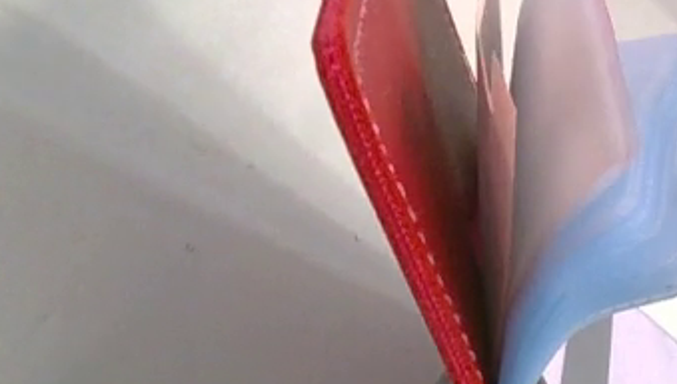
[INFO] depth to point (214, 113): 22.5 centimeters
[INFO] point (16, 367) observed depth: 17.4 centimeters
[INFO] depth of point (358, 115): 8.7 centimeters
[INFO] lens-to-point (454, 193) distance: 11.0 centimeters
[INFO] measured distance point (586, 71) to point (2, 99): 13.8 centimeters
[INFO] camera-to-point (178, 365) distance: 18.6 centimeters
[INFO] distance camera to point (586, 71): 11.0 centimeters
